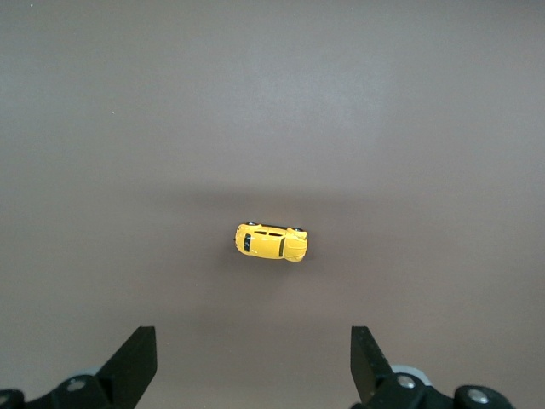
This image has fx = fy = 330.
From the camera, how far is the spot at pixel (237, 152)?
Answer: Around 47.5 cm
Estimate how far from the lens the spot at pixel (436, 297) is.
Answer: Around 50.9 cm
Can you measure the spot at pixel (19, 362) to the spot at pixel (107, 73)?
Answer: Around 50.0 cm
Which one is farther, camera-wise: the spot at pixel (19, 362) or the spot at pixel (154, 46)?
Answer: The spot at pixel (19, 362)
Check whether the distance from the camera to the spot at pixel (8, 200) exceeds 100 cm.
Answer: No
